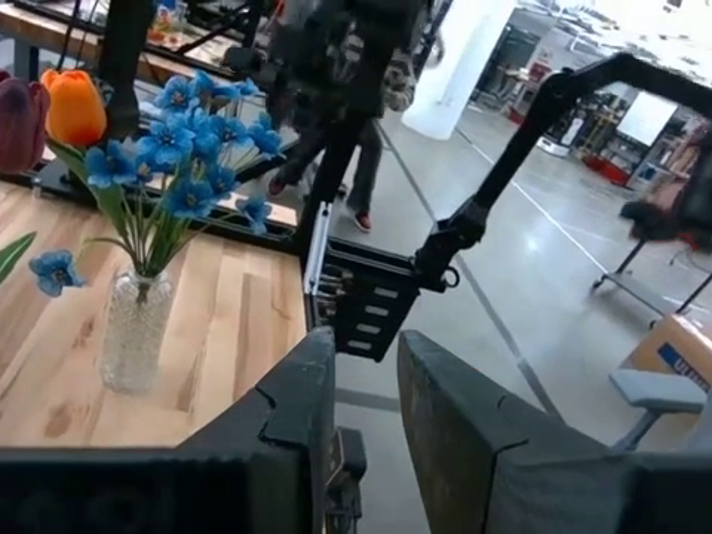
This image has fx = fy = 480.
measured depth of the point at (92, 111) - 11.5 in
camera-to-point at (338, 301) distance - 34.8 in
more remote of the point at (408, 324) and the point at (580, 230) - The point at (580, 230)
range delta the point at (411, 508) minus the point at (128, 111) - 34.3 in
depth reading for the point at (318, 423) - 3.0 in
